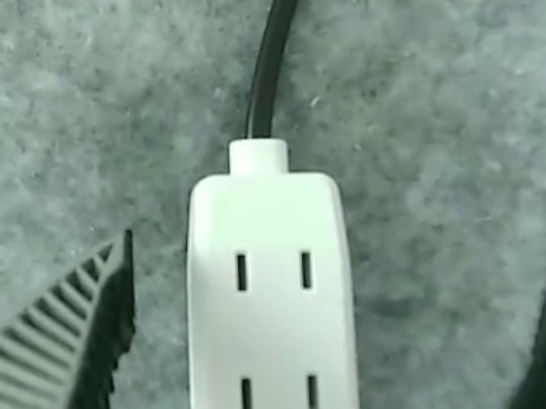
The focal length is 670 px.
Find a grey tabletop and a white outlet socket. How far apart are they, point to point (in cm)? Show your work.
Grey tabletop: at (505, 2), depth ≈ 12.6 cm
White outlet socket: at (270, 305), depth ≈ 10.9 cm
Offset in the image plane ≈ 6.9 cm
Depth offset = 12.6 - 10.9 = 1.7 cm
Distance = sqrt(offset in the image plane^2 + depth offset^2) = sqrt(6.9^2 + 1.7^2) = 7.1 cm
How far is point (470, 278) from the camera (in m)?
0.135
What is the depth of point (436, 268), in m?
0.134
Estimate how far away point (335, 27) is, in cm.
12.5
